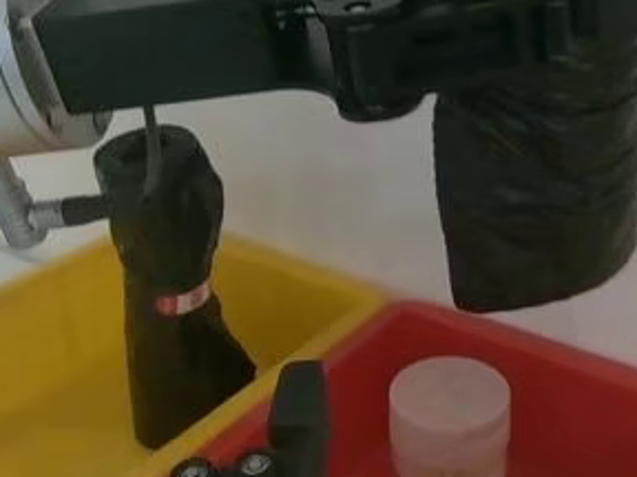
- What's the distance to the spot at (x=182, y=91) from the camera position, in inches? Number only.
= 8.5
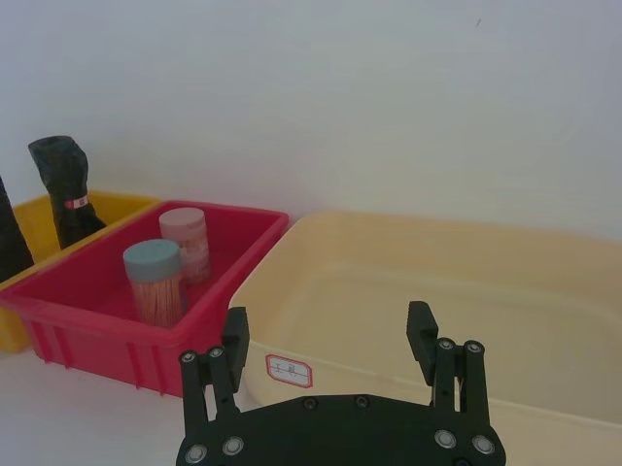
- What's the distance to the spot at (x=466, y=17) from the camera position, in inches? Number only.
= 13.7
